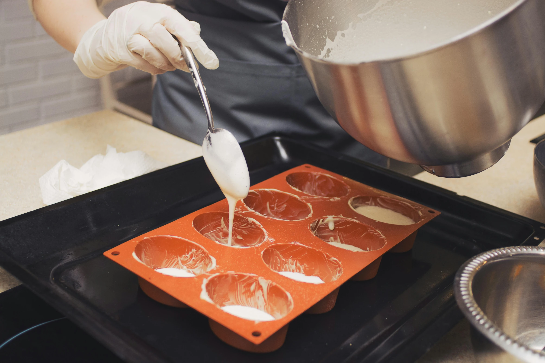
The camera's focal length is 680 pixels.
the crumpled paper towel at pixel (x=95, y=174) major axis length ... 12.8cm
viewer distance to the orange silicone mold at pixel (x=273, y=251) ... 57.8cm
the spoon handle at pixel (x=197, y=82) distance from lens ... 59.5cm
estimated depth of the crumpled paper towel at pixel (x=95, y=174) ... 68.6cm
